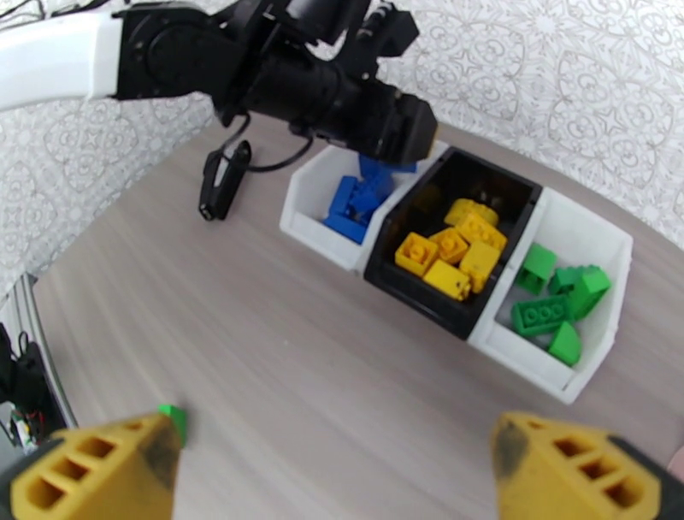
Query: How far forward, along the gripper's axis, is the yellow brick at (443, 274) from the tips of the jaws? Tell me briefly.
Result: 0.237 m.
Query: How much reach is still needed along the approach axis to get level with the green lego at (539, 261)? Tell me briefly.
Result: Approximately 0.234 m.
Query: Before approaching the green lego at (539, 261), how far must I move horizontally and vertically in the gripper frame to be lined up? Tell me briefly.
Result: Shift 0.207 m right and 0.064 m down.
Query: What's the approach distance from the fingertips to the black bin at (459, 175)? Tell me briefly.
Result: Around 0.340 m forward.
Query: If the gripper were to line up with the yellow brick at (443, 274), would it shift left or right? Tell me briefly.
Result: For the yellow brick at (443, 274), it's right.
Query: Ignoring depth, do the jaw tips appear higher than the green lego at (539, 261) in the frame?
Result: No.
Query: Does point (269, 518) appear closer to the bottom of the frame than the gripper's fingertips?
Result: Yes.
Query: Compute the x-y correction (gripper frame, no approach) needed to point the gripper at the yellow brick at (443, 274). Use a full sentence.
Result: It's 0.099 m right and 0.081 m down in the gripper's frame.
